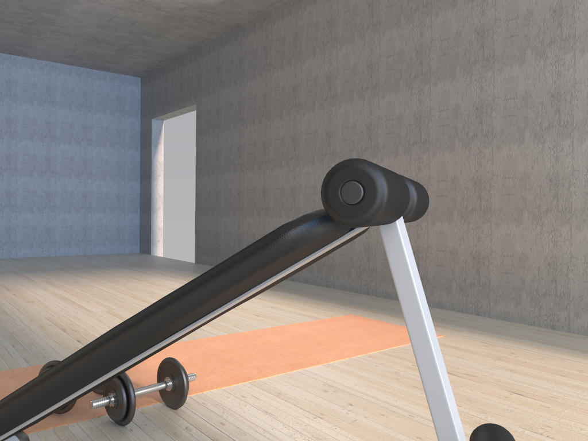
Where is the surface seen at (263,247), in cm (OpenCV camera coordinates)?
(-4, 4, 68)

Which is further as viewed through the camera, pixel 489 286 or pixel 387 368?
pixel 489 286

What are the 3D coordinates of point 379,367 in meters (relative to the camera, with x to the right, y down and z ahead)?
(0.38, 0.65, 2.25)

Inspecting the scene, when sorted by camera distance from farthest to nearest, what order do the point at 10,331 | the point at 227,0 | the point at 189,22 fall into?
the point at 189,22, the point at 227,0, the point at 10,331

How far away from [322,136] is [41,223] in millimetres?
4679

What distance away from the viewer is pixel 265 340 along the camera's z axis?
2.69m

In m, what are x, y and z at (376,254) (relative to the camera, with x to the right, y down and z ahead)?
(0.67, 0.27, 4.12)

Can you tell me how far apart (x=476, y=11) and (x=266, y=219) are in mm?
2814

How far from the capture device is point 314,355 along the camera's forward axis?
95.0 inches

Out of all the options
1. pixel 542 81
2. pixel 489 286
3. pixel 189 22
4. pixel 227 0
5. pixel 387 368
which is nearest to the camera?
pixel 387 368

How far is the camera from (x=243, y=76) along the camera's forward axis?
5688 mm

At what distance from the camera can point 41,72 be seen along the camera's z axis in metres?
7.16

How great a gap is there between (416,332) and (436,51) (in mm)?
3337

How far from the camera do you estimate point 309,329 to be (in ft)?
9.68

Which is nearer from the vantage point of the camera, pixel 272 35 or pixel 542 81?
pixel 542 81

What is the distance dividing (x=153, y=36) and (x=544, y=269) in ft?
16.7

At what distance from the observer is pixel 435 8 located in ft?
12.0

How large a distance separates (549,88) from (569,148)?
389 mm

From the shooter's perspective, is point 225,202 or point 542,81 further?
point 225,202

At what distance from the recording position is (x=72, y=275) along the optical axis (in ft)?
17.0

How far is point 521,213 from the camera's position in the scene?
3.17 m

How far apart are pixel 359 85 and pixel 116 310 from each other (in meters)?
2.60

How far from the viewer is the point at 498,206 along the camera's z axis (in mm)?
3295
